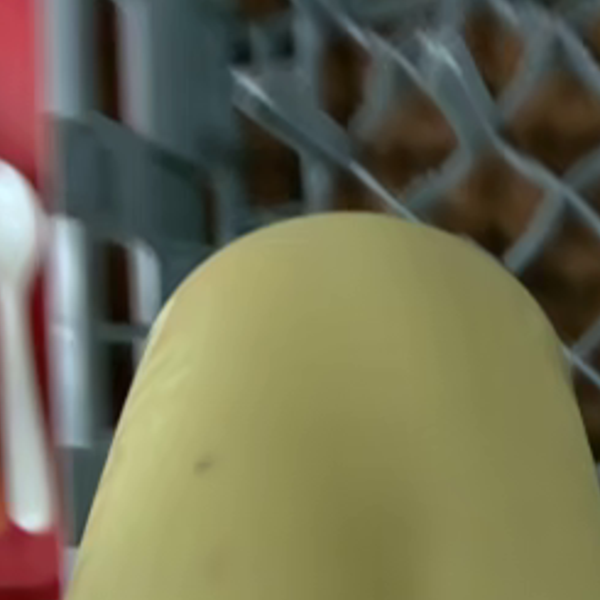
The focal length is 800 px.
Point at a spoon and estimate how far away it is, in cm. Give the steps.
Position in the image: (8, 211)
Endpoints: (4, 163), (30, 532)
Size in pixels = sqrt((30 - 4)^2 + (532 - 163)^2) = 370 px
Actual size: about 15.7 cm
Distance = focal length * actual size / size in pixels = 800 * 15.7 / 370 = 33.9 cm
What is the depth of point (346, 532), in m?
0.073
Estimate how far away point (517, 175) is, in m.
0.279
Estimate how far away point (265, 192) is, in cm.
30.8
